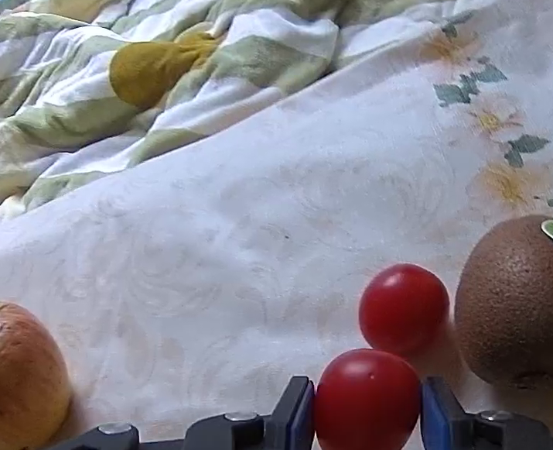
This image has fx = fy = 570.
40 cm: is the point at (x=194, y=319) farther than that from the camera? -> No.
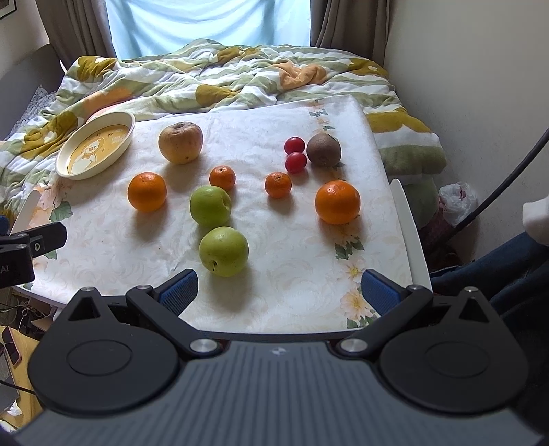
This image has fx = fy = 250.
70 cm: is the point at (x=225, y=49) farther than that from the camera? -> Yes.
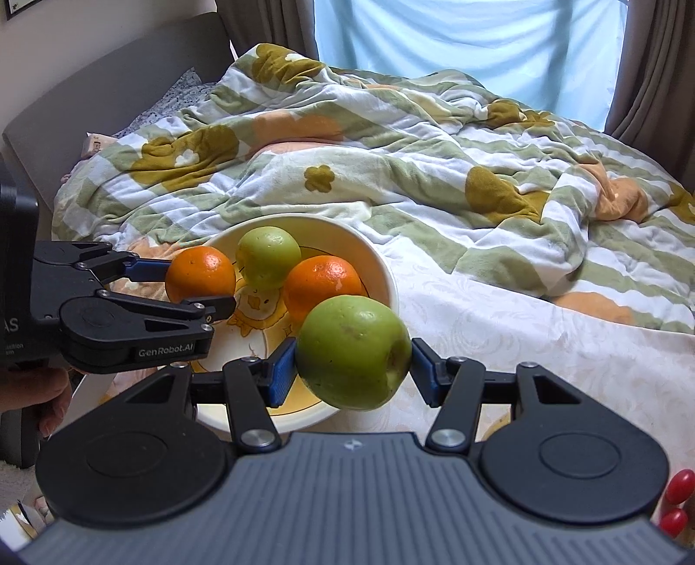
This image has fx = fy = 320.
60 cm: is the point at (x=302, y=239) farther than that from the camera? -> No.
